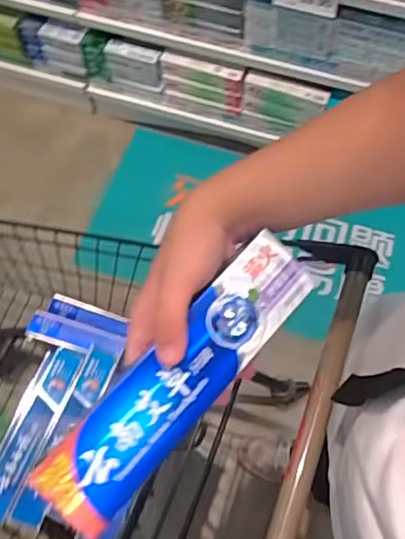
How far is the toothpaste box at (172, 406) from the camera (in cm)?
39.6
